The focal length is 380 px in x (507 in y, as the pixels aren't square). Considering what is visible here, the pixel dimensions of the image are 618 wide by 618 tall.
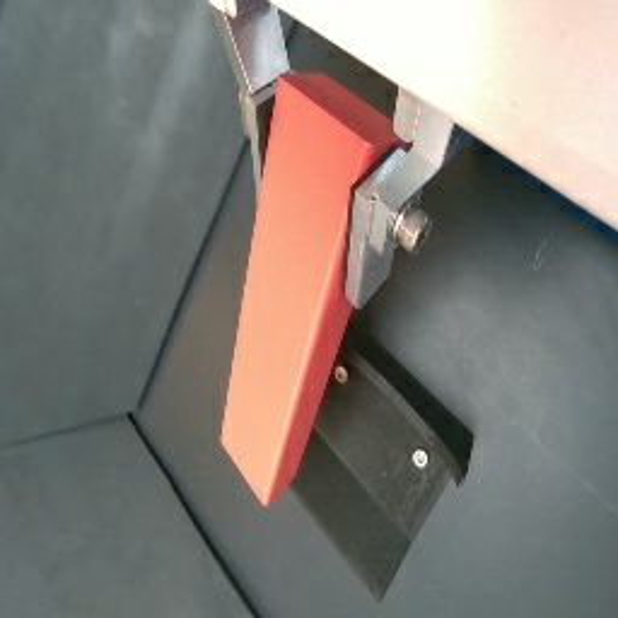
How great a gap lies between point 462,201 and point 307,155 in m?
0.193

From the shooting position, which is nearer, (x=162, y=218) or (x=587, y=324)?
(x=587, y=324)

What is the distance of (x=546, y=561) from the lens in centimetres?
24.8

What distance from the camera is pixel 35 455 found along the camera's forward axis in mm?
408

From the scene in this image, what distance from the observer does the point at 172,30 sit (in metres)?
0.316

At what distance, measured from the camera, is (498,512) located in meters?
0.261

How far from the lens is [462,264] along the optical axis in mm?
273

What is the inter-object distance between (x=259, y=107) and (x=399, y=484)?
23.6cm

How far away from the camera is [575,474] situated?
241 mm

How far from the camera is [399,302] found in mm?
294

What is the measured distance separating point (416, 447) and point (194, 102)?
0.289 metres

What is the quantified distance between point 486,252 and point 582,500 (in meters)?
0.135

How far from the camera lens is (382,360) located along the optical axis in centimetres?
27.0

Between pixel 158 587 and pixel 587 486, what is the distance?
0.358 m

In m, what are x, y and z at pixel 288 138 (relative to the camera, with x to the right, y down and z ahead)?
(-0.004, -0.042, 0.123)

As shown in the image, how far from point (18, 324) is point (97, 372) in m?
0.081

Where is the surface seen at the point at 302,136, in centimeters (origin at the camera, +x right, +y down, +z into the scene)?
(0.0, -4.1, 11.9)

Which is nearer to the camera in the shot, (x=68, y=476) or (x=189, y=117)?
(x=189, y=117)

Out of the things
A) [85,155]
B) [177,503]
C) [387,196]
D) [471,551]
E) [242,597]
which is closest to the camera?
[387,196]

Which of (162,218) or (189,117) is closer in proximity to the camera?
(189,117)

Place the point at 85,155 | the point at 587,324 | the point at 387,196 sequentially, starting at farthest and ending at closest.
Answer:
1. the point at 85,155
2. the point at 587,324
3. the point at 387,196

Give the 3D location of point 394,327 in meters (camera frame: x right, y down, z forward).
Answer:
(0.073, 0.011, 0.296)

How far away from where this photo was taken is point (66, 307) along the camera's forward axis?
0.376m
